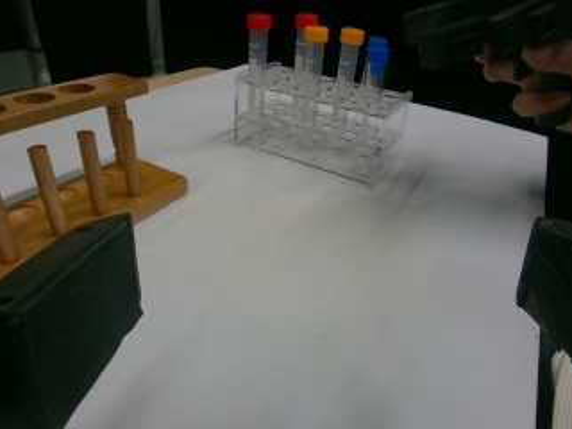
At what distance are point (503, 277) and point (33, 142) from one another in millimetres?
430

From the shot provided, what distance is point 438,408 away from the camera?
181mm

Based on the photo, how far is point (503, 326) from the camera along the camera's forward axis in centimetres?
22.7

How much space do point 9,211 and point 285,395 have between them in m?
0.215

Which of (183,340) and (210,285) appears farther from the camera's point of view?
(210,285)

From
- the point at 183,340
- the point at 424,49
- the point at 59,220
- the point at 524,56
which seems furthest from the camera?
the point at 524,56

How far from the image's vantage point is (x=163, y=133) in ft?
1.388

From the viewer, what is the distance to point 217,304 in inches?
8.80

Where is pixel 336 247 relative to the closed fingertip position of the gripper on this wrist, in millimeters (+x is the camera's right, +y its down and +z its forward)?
(25, 17, 165)

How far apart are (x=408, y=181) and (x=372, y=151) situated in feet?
0.183

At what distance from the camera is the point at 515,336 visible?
8.71 inches

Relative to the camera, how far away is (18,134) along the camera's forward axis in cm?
38.8

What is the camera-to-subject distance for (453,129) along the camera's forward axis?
510mm

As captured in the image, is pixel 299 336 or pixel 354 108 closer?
pixel 299 336

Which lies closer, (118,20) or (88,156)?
(88,156)

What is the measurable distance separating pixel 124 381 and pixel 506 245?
27.7 cm

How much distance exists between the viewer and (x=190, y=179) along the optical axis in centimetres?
34.3

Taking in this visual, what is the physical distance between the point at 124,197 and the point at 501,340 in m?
0.263

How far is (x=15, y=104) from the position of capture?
0.748ft

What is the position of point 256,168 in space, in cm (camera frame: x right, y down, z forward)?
(-2.8, -4.4, 37.0)

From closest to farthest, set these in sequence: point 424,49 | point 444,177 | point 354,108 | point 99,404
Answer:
point 99,404, point 424,49, point 354,108, point 444,177

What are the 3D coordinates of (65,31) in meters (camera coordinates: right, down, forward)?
(-1.152, -0.958, 2.015)

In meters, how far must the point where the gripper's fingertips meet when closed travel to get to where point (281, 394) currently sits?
0.104

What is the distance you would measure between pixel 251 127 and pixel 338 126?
0.096 metres

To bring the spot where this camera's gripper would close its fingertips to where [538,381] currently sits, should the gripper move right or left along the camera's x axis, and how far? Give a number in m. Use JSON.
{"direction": "right", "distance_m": 0.119}

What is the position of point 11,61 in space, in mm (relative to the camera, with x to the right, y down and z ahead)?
(-1085, -605, 1528)

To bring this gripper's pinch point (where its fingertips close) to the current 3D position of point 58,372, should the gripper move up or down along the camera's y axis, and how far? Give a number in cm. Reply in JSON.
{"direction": "down", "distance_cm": 2.0}
